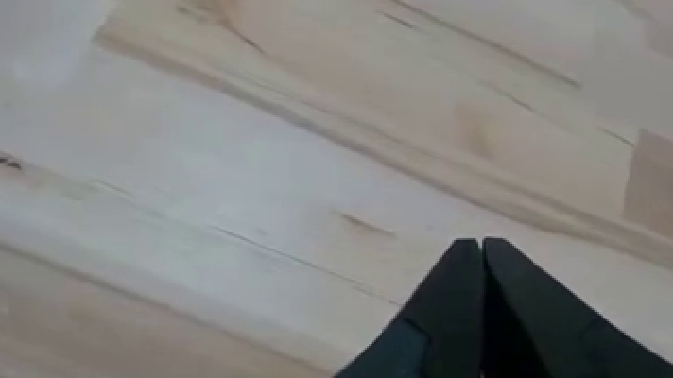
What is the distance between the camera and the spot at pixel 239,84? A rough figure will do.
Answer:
~24 centimeters
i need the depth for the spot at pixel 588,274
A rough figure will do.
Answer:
~23 centimeters
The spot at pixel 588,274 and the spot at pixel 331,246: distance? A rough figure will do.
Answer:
~10 centimeters
